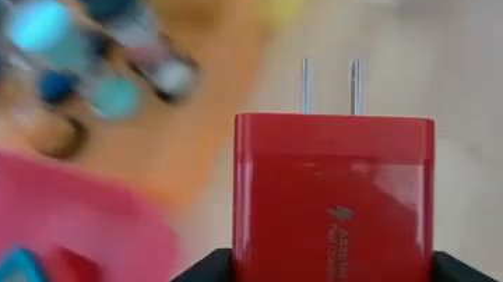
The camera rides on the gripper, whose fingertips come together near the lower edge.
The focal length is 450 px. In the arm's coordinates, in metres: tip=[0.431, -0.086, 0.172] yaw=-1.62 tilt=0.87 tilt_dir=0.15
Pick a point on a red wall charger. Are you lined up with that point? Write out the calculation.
Red wall charger: at (333, 238)
Going straight down, the gripper lands at: (326, 270)
Offset right in the picture ≈ 0.003 m
Offset up in the picture ≈ 0.002 m
Picture right, in the arm's axes = (cos(yaw), sin(yaw)) = (cos(-1.62), sin(-1.62)) = (-0.049, -0.999)
Picture up, in the arm's axes = (-sin(yaw), cos(yaw)) = (0.999, -0.049)
Move = offset right × picture right + offset up × picture up = 0.003 × (-0.049, -0.999) + 0.002 × (0.999, -0.049) = (0.002, -0.003) m
Target = tip + move = (0.431, -0.086) + (0.002, -0.003) = (0.433, -0.089) m
Distance to move = √(0.002² + (-0.003)²) = 0.004 m
Lined up (within 0.02 m)? 0.004 < 0.02, so yes
